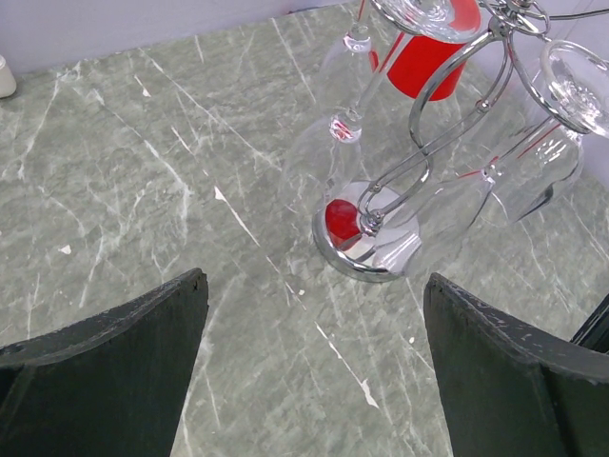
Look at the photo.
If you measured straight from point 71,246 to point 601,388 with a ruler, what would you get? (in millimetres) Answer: 502mm
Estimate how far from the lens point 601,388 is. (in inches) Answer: 1.9in
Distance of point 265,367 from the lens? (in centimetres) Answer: 43.5cm
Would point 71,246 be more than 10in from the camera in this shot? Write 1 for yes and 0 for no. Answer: 1
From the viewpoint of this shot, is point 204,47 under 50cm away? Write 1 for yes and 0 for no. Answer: 0
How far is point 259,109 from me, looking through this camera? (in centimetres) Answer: 62.1cm
